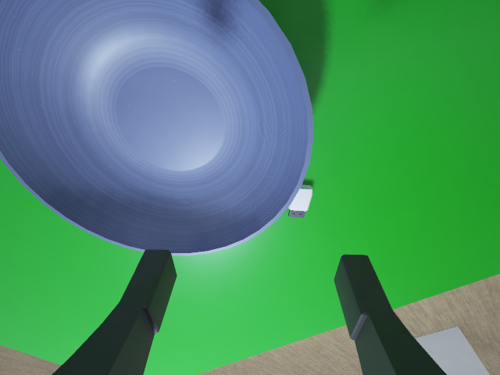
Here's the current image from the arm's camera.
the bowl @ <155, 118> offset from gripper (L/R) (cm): left: 7
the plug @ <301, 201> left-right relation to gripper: right
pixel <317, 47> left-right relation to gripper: right
